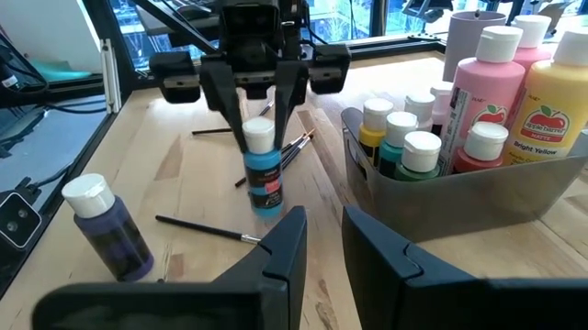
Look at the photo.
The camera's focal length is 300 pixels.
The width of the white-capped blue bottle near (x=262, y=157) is 31mm.
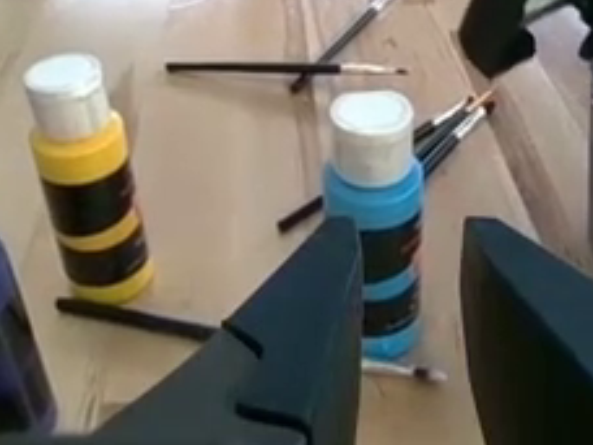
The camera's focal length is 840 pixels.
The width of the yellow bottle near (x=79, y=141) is 30mm.
